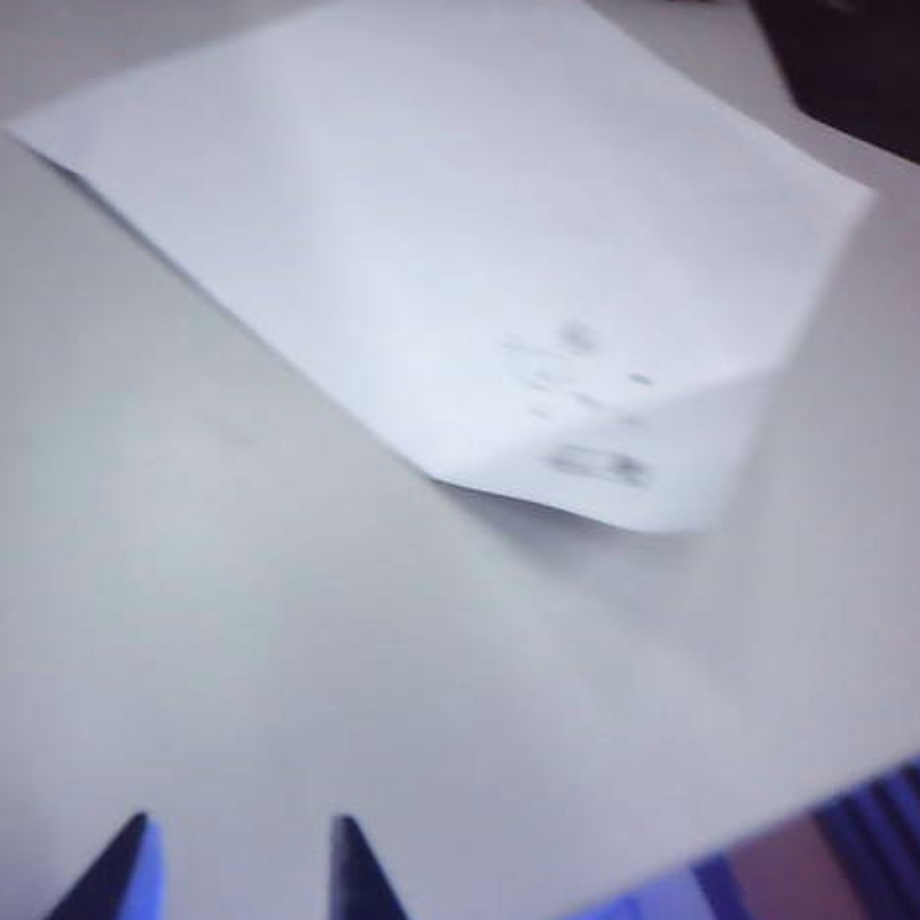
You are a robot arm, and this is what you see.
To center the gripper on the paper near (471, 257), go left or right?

Right

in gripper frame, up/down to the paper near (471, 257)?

Up: 0.4 centimeters

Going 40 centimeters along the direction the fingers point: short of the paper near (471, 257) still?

No

